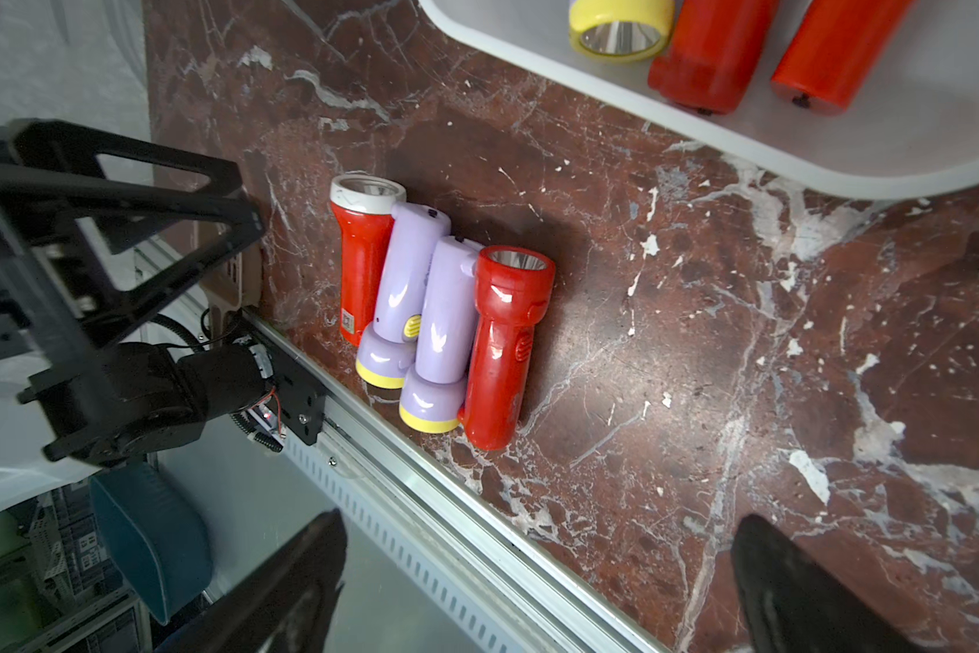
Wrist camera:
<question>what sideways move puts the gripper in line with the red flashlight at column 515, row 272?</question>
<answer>left by 0.012 m</answer>
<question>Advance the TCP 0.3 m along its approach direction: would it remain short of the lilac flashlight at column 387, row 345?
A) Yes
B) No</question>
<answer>B</answer>
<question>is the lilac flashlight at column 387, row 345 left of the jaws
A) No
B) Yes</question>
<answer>B</answer>
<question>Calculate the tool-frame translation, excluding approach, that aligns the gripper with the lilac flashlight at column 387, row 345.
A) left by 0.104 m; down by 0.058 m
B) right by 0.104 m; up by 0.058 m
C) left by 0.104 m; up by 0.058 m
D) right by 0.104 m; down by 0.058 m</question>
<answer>A</answer>
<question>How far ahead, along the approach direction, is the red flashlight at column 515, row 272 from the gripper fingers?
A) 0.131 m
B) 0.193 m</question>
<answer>A</answer>
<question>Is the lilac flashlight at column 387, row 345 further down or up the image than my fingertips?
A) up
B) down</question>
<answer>A</answer>
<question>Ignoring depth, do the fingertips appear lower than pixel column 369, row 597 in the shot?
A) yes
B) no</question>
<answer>B</answer>
